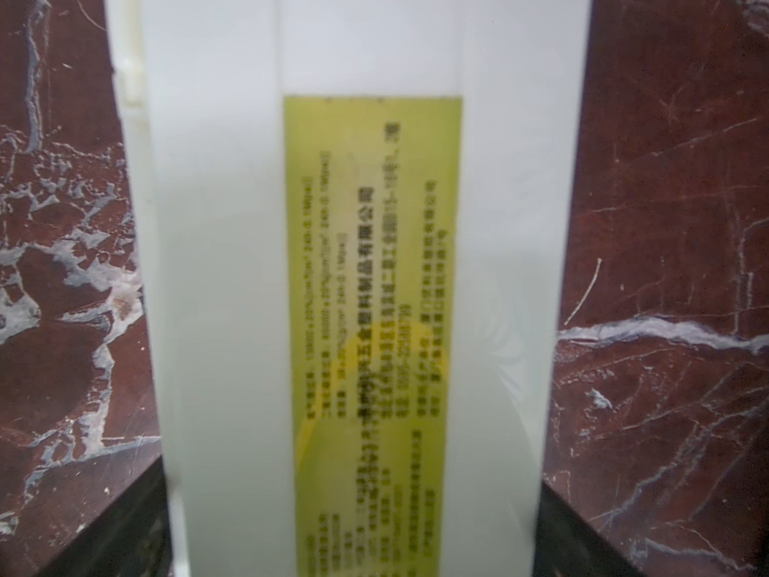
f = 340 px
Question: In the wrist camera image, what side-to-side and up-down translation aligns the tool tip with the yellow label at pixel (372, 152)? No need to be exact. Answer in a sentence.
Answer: For the TCP to aim directly at the yellow label at pixel (372, 152), the required in-plane correction is 1 cm right and 8 cm up.

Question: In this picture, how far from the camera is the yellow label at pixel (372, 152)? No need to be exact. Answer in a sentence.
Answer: In camera coordinates, the yellow label at pixel (372, 152) has a depth of 6 cm.

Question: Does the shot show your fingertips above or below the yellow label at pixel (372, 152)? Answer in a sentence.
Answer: In the shot, the fingertips are below the yellow label at pixel (372, 152).

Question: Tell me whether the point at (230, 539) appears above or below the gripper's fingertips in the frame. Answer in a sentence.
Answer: The point at (230, 539) appears below the gripper's fingertips in the frame.

